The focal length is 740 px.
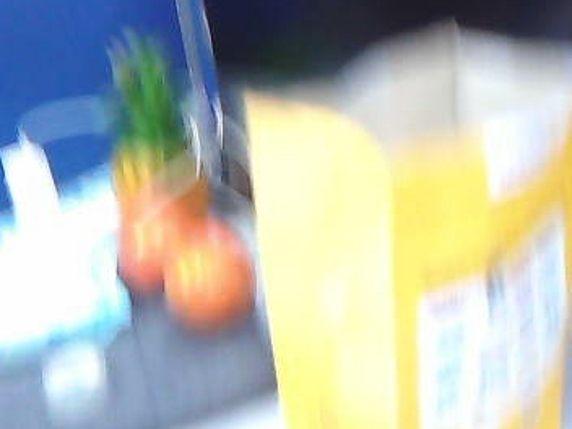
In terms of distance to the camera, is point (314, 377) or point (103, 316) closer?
point (314, 377)

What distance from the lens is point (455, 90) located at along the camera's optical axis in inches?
16.27

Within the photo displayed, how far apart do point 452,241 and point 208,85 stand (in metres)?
0.662

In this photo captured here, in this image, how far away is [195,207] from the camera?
0.722m

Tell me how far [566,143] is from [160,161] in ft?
1.615

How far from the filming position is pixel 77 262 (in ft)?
2.219

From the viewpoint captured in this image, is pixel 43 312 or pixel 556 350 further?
pixel 43 312

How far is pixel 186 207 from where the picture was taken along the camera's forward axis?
70.9 centimetres

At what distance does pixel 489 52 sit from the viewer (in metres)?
0.391

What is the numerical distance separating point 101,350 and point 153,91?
0.270 meters

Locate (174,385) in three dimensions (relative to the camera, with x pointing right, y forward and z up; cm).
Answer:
(-8.3, 57.2, -12.8)

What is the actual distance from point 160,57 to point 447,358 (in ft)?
1.639

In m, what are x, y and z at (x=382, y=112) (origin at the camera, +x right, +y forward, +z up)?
(0.051, 0.387, 0.054)

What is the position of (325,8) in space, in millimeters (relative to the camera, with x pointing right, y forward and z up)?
(34, 631, 178)

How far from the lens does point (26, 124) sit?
846 millimetres

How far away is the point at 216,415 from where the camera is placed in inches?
22.22

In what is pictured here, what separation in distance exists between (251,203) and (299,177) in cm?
46.5

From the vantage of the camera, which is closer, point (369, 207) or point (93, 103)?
point (369, 207)

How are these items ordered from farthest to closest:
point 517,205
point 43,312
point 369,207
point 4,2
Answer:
point 4,2 → point 43,312 → point 517,205 → point 369,207

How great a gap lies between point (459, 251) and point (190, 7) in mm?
655

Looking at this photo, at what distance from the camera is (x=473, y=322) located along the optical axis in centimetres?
35.1

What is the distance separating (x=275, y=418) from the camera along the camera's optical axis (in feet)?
1.828

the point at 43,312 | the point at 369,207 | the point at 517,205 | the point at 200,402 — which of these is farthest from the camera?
the point at 43,312
